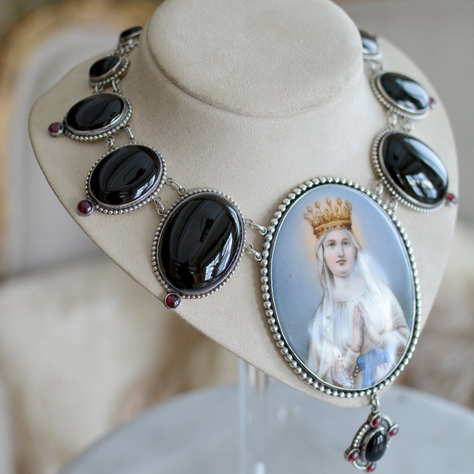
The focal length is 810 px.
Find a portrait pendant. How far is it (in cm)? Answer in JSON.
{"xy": [343, 297], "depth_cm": 30.1}
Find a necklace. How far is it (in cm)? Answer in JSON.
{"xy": [301, 215], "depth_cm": 30.6}
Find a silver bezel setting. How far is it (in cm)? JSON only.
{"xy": [274, 316], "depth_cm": 29.8}
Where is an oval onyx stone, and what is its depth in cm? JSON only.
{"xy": [201, 242], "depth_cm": 29.6}
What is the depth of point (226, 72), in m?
0.31
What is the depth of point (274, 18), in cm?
33.3
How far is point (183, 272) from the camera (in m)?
0.29
